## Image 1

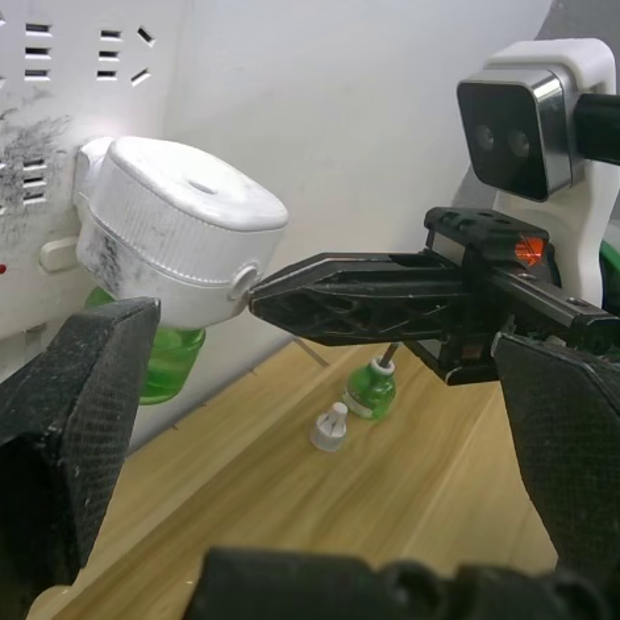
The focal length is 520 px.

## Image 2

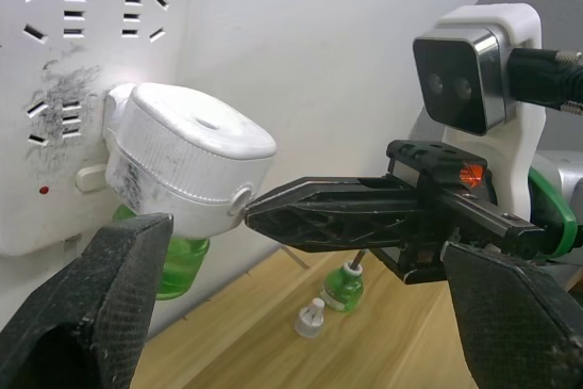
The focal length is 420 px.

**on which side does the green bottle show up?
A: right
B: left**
B

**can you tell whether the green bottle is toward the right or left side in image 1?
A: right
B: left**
B

